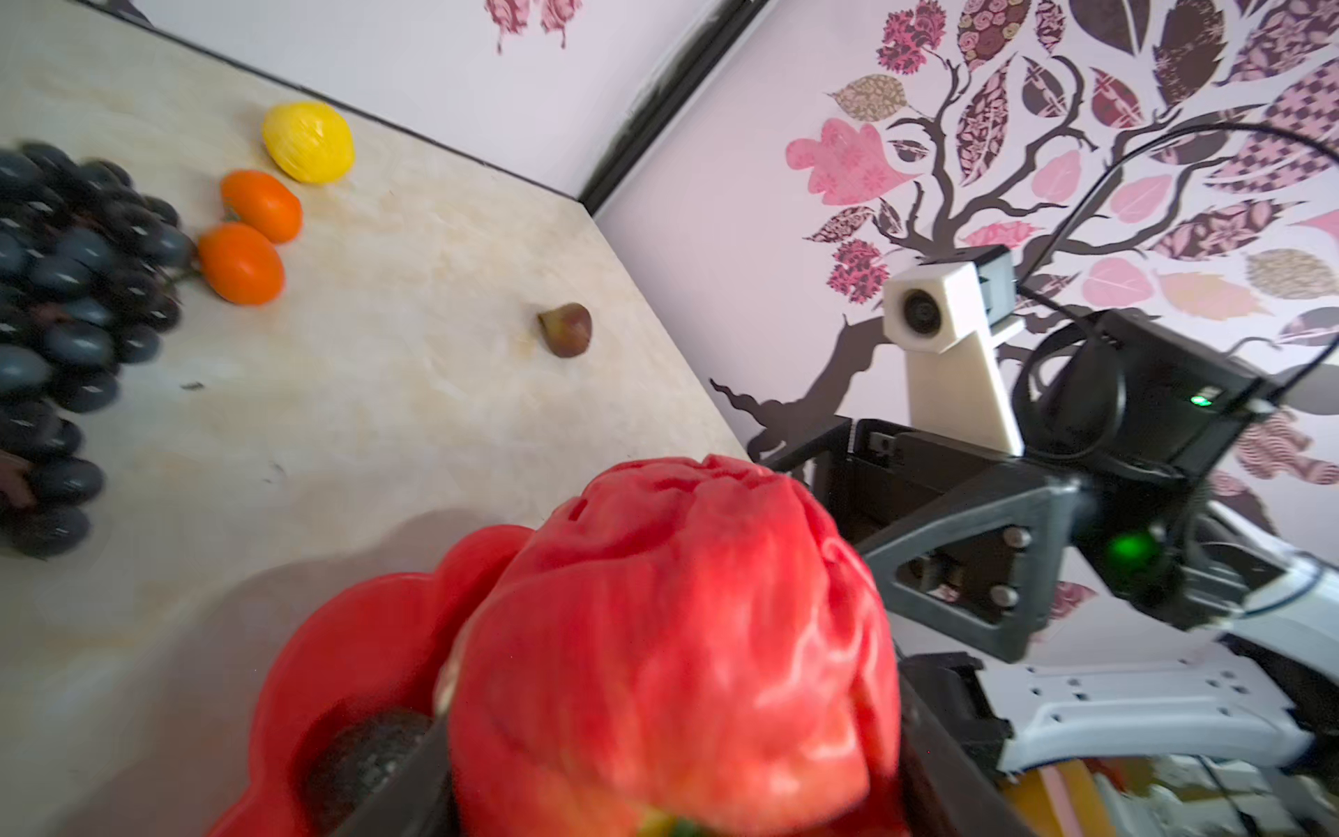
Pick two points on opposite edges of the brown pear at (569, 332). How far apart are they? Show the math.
Physical size ≈ 5.0 cm
Opposite edges: (560, 306), (577, 355)
Size in the image = √((577 − 560)² + (355 − 306)²) = 52 px
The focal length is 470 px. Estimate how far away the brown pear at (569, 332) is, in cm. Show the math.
Distance from the camera = focal length × physical size ÷ size in the image = 470 × 5.0 ÷ 52 = 45.2 cm
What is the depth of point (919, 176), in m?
0.627
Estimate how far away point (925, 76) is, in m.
0.611
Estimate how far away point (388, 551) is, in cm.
26.5
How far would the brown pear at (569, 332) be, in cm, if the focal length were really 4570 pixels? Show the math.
Distance from the camera = focal length × physical size ÷ size in the image = 4570 × 5.0 ÷ 52 = 439.4 cm
